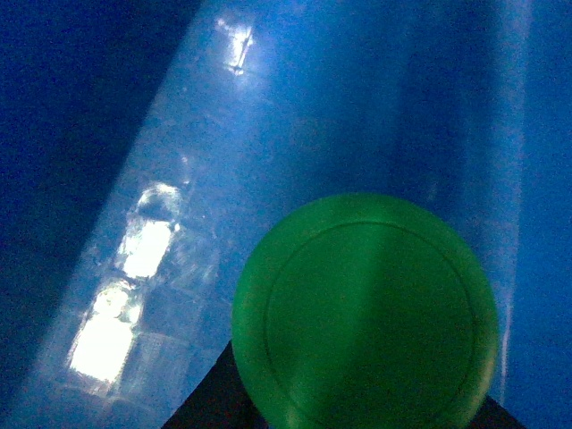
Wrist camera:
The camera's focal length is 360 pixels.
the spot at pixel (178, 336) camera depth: 20.7 centimetres
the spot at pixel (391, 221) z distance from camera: 6.2 centimetres
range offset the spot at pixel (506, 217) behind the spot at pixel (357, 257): 19.5 centimetres
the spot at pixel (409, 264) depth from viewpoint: 6.1 centimetres
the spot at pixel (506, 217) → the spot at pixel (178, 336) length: 23.7 centimetres
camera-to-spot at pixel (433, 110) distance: 28.2 centimetres
